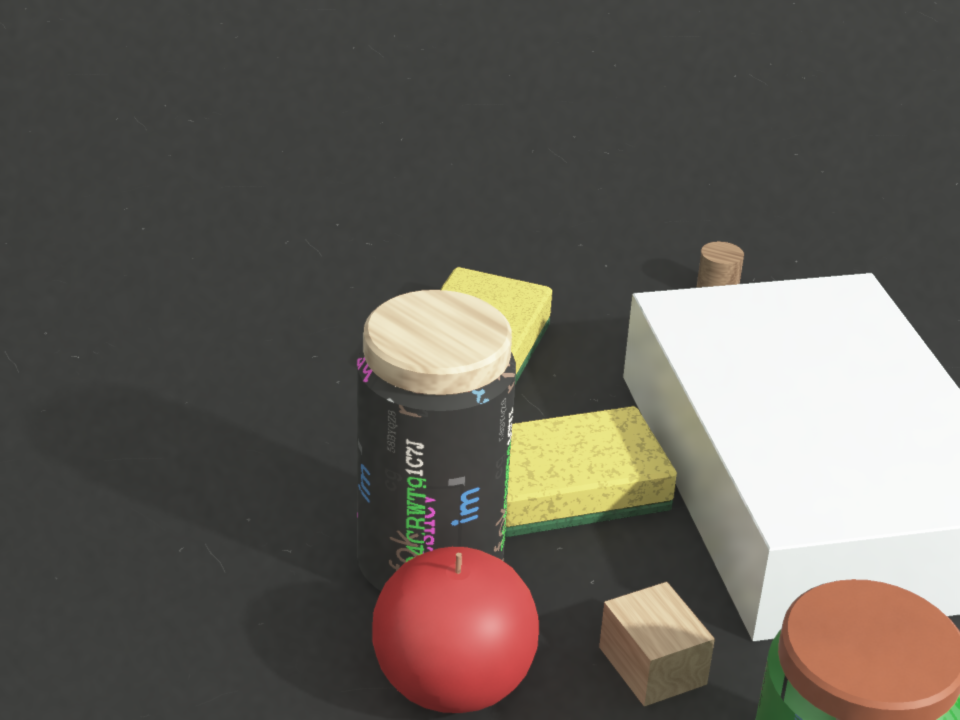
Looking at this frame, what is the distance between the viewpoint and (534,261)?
1107 mm

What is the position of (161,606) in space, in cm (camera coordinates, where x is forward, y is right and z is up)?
(83.0, -15.5, -12.0)

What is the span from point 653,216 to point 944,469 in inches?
14.43

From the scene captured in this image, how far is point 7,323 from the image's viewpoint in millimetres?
1023

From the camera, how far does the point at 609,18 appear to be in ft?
4.693

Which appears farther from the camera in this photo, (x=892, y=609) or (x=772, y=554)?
(x=772, y=554)

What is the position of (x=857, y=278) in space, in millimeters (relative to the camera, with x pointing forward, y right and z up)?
(992, 220, 47)

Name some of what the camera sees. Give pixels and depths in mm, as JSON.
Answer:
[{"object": "jar", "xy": [432, 429], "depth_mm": 769}, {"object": "cylinder", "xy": [720, 265], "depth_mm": 1056}]

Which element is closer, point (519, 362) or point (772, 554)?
point (772, 554)

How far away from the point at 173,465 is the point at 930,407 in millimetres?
403

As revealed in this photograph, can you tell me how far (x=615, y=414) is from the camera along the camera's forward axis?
93.0 cm

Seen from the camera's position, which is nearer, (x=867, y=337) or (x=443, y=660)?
(x=443, y=660)

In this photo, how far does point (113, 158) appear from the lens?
1.196m

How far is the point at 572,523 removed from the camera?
889 millimetres

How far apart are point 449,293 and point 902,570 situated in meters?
0.256

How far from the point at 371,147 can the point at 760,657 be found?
0.546 metres

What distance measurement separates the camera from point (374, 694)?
788mm

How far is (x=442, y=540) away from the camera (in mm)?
807
